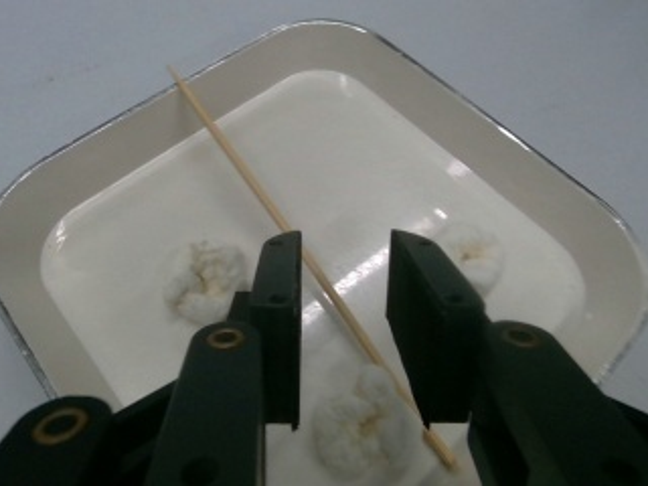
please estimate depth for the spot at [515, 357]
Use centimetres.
6.4 cm
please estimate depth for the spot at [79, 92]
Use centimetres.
16.7 cm
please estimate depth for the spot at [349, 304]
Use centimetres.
13.4 cm
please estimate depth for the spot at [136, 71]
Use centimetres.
17.3 cm
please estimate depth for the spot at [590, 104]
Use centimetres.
18.3 cm
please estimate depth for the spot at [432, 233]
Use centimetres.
14.8 cm
